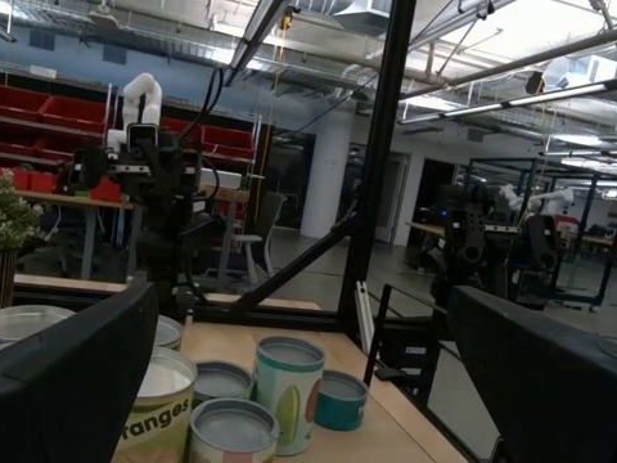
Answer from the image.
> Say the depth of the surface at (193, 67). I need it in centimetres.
466.5 cm
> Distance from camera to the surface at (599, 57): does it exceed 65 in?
yes
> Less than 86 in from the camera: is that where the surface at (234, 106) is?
no
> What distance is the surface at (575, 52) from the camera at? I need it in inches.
146.8 in
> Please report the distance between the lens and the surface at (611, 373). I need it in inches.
2.6 in
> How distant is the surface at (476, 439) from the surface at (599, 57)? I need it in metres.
4.591 m
